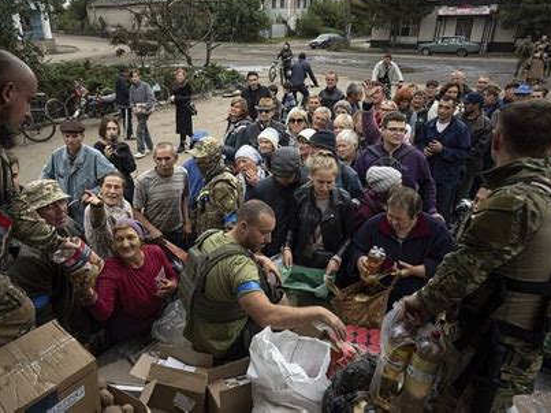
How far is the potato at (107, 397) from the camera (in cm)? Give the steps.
Edge pixels: (102, 388), (105, 408)
True size ≈ 10.9 cm
Apparent size = √((105 - 102)² + (408 - 388)²) = 20 px
Focal length ≈ 410 px
Depth = focal length · true size / apparent size = 410 · 10.9 / 20 = 223.4 cm
